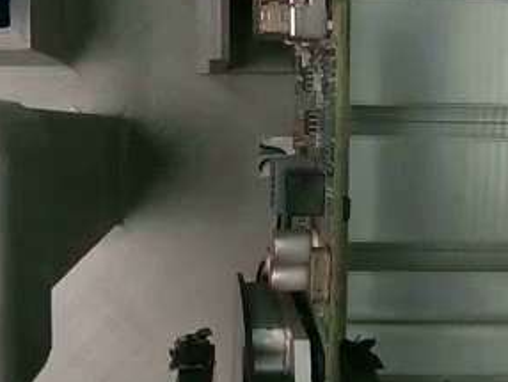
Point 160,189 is 0.0 inches above the table.
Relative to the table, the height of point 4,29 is 1.6 inches.
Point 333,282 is 3.0 inches above the table.
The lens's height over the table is 7.8 inches.
